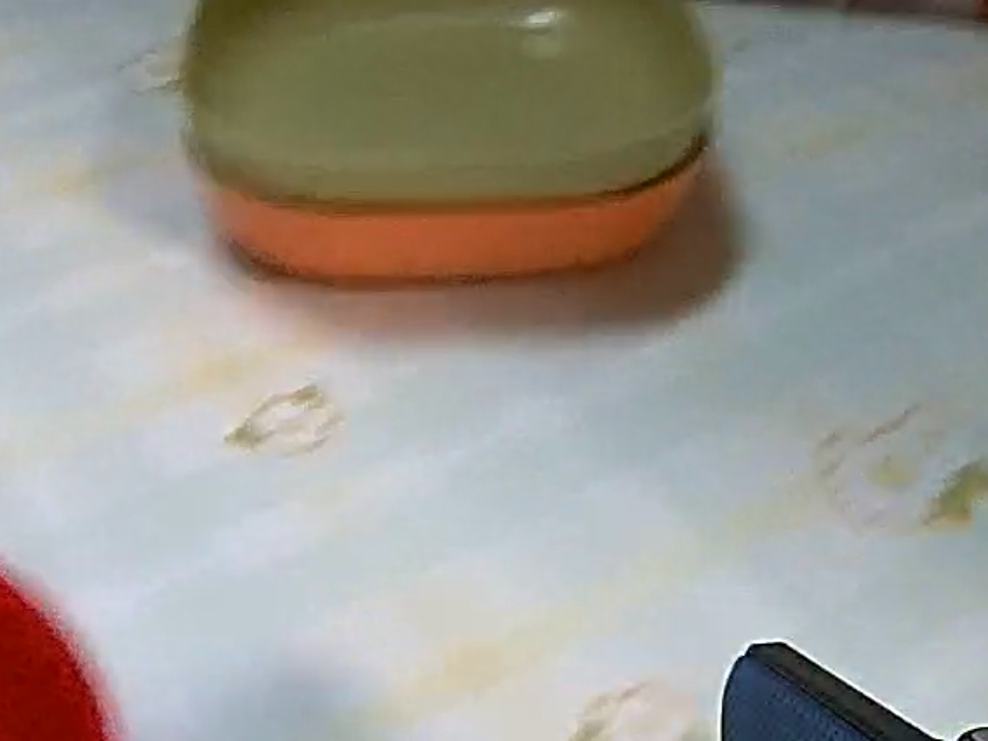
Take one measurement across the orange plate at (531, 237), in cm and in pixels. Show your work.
Real span ≈ 12.3 cm
Edge pixels: (226, 238), (677, 209)
Apparent span = √((677 - 226)² + (238 - 209)²) = 452 px
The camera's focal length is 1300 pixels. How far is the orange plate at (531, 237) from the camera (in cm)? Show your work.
Distance = focal length × real span / apparent span = 1300 × 12.3 / 452 = 35.4 cm
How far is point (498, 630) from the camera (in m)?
0.259
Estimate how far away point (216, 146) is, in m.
0.331
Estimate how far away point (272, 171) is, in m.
0.323
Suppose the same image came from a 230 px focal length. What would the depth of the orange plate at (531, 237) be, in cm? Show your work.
Distance = focal length × real span / apparent span = 230 × 12.3 / 452 = 6.3 cm
